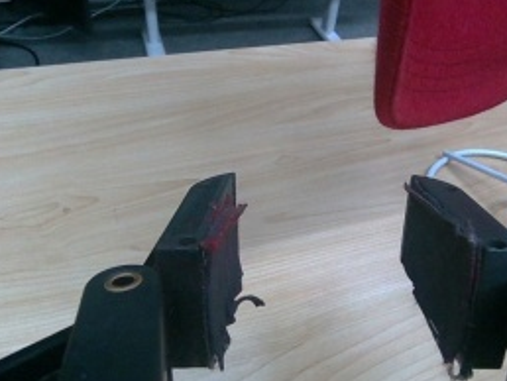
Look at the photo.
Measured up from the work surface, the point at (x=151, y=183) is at 0 centimeters.
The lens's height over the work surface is 23 centimeters.
